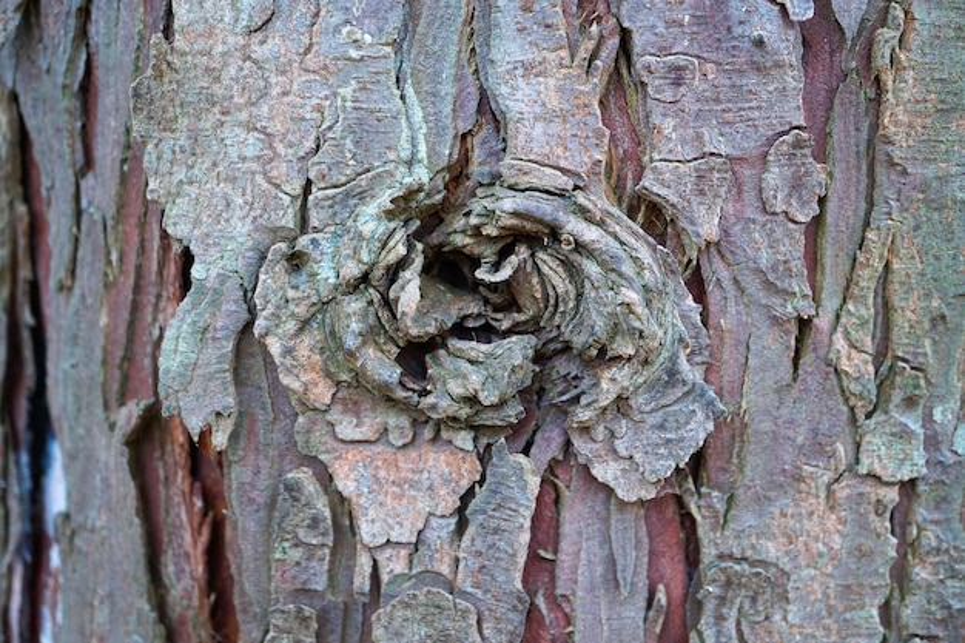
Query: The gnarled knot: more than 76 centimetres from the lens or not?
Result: nope
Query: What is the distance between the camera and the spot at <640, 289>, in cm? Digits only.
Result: 46.3
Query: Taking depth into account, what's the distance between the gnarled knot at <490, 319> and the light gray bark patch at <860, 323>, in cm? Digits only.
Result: 13.1
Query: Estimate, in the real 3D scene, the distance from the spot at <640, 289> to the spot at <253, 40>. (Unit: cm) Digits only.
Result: 16.0
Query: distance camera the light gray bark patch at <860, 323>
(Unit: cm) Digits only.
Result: 48.1
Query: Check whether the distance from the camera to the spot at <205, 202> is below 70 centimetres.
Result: yep
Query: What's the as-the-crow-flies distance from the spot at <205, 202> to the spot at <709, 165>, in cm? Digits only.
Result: 17.7
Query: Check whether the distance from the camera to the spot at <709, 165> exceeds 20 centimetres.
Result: yep
